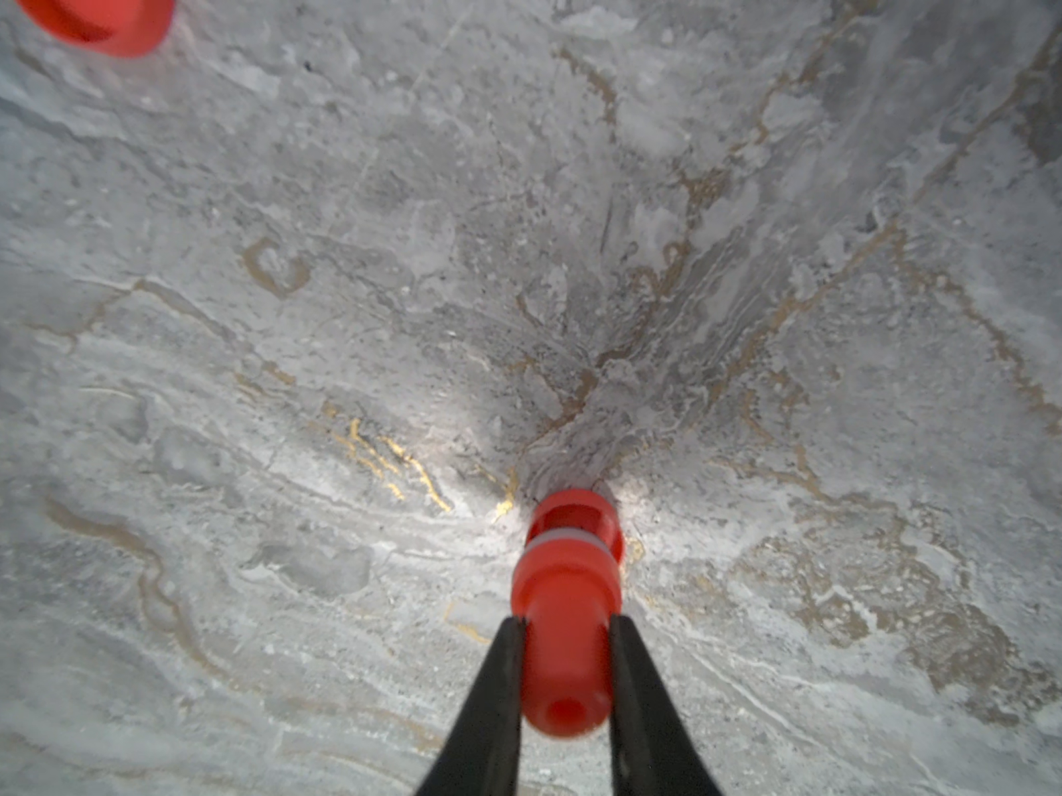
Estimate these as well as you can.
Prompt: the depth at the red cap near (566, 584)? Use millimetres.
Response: Approximately 94 millimetres.

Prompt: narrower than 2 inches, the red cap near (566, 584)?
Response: Yep

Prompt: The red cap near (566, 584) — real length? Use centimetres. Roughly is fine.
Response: It measures roughly 5 centimetres.

